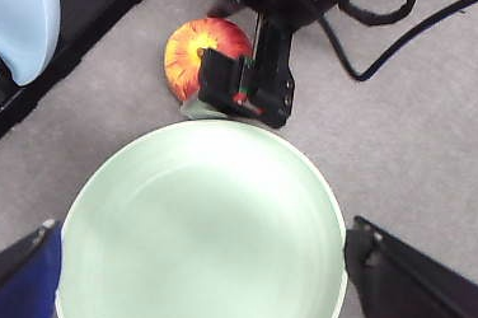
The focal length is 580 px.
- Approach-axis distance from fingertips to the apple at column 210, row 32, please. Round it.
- 12 inches
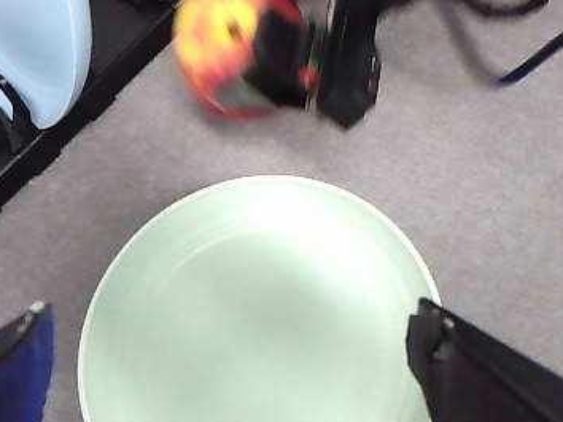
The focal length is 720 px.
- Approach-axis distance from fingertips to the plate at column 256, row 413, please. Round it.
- 8 inches
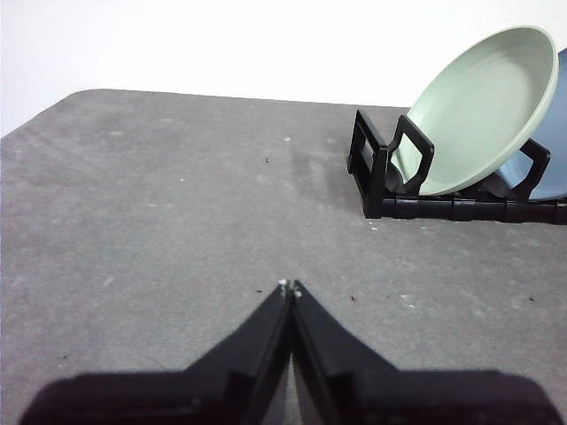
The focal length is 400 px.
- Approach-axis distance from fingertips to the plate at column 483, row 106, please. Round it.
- 13 inches
